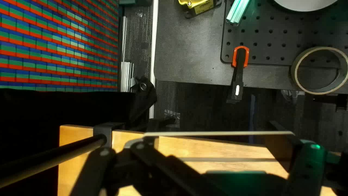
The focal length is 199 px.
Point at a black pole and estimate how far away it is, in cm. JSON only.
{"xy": [68, 152], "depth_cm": 42.9}
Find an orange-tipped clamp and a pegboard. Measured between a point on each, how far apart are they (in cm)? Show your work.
Orange-tipped clamp: at (240, 61), depth ≈ 47.8 cm
Pegboard: at (282, 35), depth ≈ 45.8 cm
Offset across the image ≈ 10.6 cm
Depth offset = 47.8 - 45.8 = 2.0 cm
Distance = √(offset across the image² + depth offset²) = √(10.6² + 2.0²) = 10.8 cm
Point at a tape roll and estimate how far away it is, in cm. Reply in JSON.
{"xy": [296, 71], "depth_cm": 44.1}
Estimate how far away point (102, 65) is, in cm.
165.5
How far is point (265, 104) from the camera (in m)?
1.478
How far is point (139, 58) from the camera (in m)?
2.250
